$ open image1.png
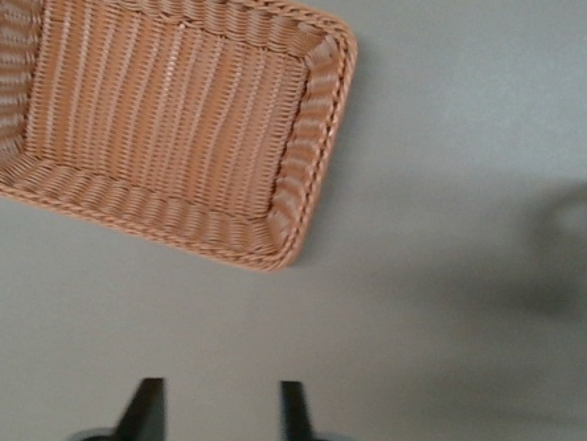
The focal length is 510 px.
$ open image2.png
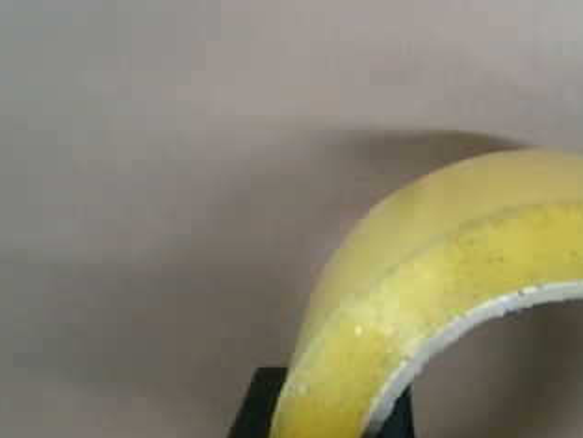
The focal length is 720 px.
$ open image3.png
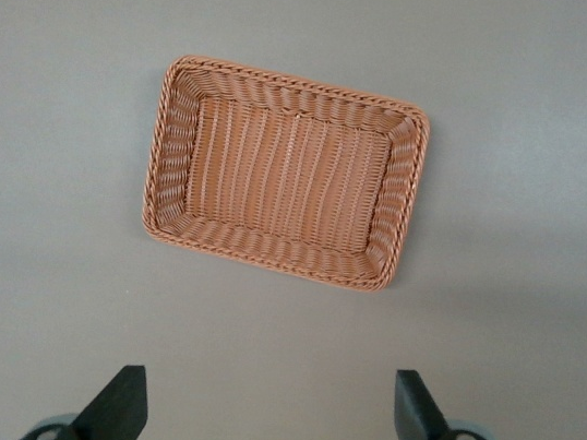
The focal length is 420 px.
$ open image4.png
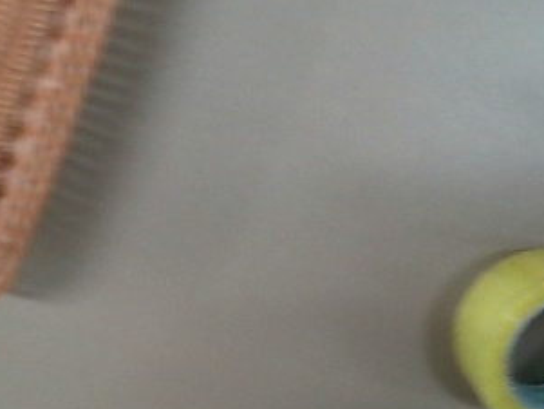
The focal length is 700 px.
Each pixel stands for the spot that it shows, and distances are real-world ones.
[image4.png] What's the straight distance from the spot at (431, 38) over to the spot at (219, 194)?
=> Around 15.2cm.
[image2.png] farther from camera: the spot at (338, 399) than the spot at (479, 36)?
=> no
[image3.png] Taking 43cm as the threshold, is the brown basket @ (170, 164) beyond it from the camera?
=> yes
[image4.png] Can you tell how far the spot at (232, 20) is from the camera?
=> 40.7cm, roughly.
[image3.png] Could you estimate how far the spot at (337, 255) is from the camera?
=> It's roughly 59.9cm from the lens.
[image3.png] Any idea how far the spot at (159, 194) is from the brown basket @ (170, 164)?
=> Approximately 4.5cm.
